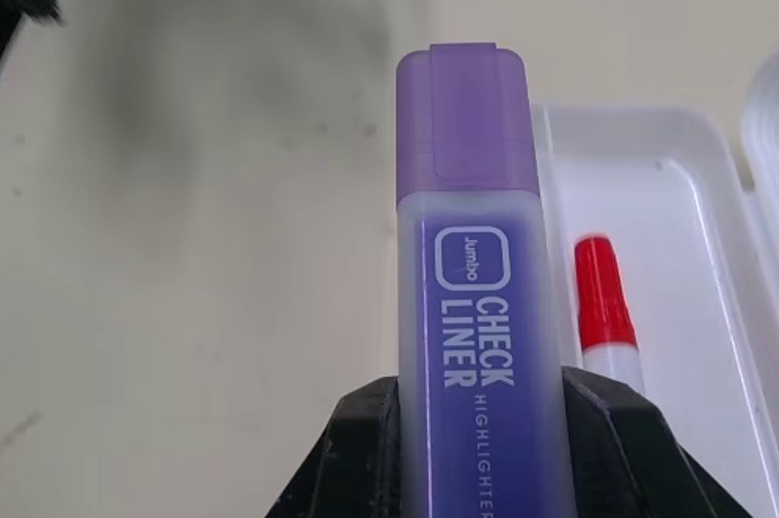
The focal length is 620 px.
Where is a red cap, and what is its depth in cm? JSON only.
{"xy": [603, 317], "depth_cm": 15.4}
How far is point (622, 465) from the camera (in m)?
0.070
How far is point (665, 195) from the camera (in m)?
0.185
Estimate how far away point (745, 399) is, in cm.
15.5
